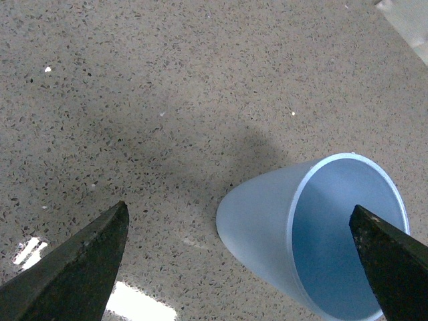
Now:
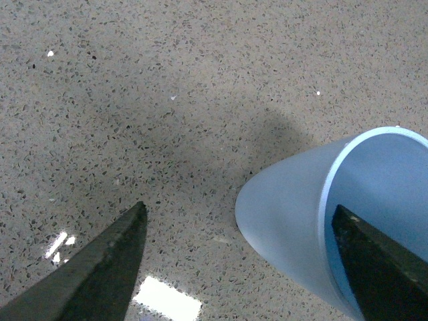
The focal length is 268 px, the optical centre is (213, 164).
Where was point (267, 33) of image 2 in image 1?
[249, 58]
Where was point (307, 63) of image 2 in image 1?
[284, 86]
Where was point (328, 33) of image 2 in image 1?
[303, 60]
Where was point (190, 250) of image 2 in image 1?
[174, 255]
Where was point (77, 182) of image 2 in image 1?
[70, 190]
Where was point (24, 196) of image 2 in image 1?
[17, 204]
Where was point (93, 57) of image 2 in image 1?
[89, 74]
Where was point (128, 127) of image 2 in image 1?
[119, 140]
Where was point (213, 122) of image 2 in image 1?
[198, 137]
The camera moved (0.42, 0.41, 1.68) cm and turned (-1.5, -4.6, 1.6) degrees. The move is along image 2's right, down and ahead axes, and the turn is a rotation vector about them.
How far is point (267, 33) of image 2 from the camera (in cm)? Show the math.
Match in image 1: (249, 58)
Lens distortion: small
Without the rotation = (249, 58) rotated by (1.5, 4.6, -1.6) degrees = (269, 47)
Parallax in y = 47 − 33 = 14 px
Pixels from centre = 47 − 164 = -117 px
Depth = (focal length × move down − pixels from centre × move ahead) ÷ parallax = (268 × 0.41 − (-117) × 1.68) ÷ 14 = (109.88 − (-196.56)) ÷ 14 = 306.44 ÷ 14 = 21.9 cm
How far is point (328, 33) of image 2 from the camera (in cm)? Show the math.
Match in image 1: (303, 60)
Lens distortion: small
Without the rotation = (303, 60) rotated by (1.5, 4.6, -1.6) degrees = (326, 46)
Parallax in y = 46 − 33 = 13 px
Pixels from centre = 46 − 164 = -118 px
Depth = (focal length × move down − pixels from centre × move ahead) ÷ parallax = (268 × 0.41 − (-118) × 1.68) ÷ 13 = (109.88 − (-198.24)) ÷ 13 = 308.12 ÷ 13 = 23.7 cm
